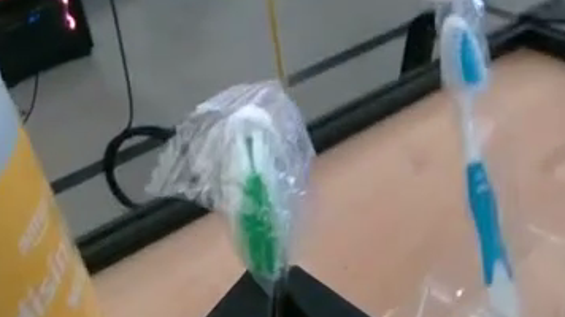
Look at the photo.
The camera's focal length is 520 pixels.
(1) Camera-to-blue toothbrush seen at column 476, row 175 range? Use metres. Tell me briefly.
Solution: Maybe 0.239 meters.
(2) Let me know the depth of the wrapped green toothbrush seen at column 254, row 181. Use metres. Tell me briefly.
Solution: Roughly 0.103 meters.
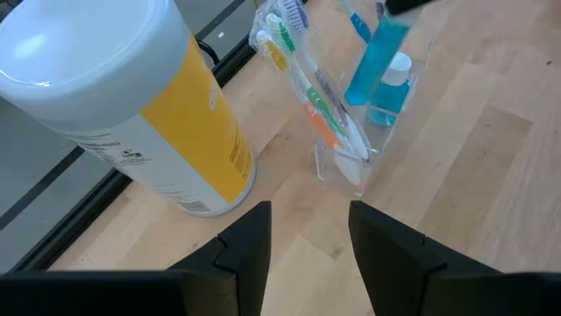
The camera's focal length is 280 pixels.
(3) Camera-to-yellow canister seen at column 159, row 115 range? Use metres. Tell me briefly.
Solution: Maybe 0.165 meters.
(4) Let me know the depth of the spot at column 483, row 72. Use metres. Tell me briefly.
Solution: Roughly 0.345 meters.
